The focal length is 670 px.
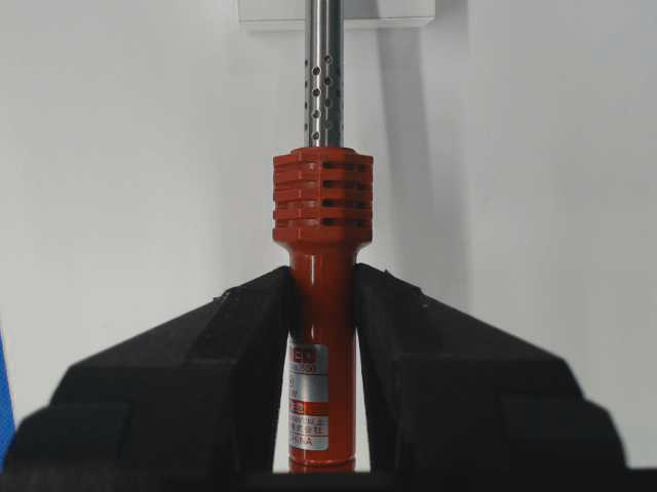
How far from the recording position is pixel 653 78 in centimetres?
21.2

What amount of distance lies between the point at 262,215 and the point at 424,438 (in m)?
0.15

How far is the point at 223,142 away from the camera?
0.21 meters

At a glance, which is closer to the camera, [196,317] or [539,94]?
[196,317]

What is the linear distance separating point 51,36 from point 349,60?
90 millimetres

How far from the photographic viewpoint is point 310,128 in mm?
160

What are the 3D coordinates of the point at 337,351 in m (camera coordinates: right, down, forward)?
(0.003, 0.022, 0.154)

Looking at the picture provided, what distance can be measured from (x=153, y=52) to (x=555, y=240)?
0.14 m

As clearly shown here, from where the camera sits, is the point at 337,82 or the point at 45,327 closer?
the point at 337,82

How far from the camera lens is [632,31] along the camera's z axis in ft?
0.69

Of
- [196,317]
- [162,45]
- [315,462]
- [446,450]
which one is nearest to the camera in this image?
[446,450]

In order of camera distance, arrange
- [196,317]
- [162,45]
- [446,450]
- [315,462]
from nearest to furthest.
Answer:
[446,450], [196,317], [315,462], [162,45]

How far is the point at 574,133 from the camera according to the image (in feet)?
0.70

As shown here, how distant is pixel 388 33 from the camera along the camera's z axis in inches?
8.06

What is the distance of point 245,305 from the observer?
11.8 cm

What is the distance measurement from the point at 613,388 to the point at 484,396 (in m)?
0.17

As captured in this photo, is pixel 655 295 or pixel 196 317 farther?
pixel 655 295

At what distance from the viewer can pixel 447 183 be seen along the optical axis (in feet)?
0.70

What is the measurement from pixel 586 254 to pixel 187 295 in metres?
0.13

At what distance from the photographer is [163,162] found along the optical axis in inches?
8.21

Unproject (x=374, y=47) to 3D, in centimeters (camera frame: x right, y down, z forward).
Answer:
(1.5, -6.4, 20.5)

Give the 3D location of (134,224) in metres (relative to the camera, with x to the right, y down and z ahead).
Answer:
(-0.060, -0.010, 0.212)

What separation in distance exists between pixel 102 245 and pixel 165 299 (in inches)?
1.04
